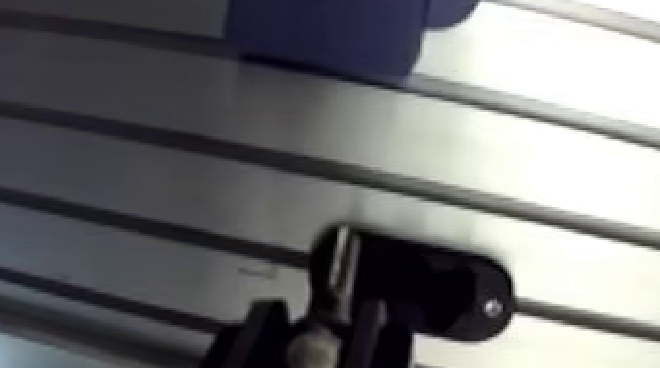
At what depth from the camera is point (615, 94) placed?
1.155 feet

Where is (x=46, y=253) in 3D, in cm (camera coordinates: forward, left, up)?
(43.4, 16.4, -3.7)

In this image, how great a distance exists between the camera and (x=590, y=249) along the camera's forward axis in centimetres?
37.5

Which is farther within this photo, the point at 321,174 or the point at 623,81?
the point at 321,174

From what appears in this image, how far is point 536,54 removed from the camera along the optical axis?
0.354m

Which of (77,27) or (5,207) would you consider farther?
(5,207)

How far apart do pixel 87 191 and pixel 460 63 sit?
0.208 m

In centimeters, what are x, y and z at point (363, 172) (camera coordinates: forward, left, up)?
(39.3, -1.6, 0.6)

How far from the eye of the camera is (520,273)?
38.6 centimetres

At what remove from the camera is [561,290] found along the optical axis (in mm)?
384

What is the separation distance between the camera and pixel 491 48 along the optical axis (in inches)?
14.10

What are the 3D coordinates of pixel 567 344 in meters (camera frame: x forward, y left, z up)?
(0.392, -0.122, -0.083)

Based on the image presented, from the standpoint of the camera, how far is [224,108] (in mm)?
391

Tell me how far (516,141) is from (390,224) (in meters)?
0.074

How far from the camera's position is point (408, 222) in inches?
15.32

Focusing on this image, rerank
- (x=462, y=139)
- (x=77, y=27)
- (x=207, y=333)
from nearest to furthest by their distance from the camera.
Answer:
(x=462, y=139)
(x=77, y=27)
(x=207, y=333)

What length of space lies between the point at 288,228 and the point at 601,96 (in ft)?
0.546

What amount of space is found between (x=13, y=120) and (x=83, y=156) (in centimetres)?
4.9

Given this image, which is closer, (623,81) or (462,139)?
(623,81)

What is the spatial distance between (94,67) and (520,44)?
0.214m

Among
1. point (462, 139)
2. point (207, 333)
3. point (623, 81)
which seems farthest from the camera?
point (207, 333)

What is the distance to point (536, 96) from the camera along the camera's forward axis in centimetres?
35.9

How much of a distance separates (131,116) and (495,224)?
193 millimetres
